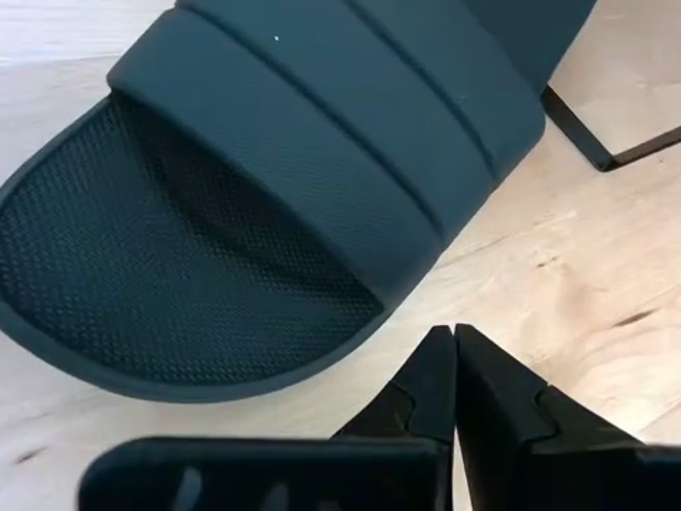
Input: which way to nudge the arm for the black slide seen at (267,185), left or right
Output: Left.
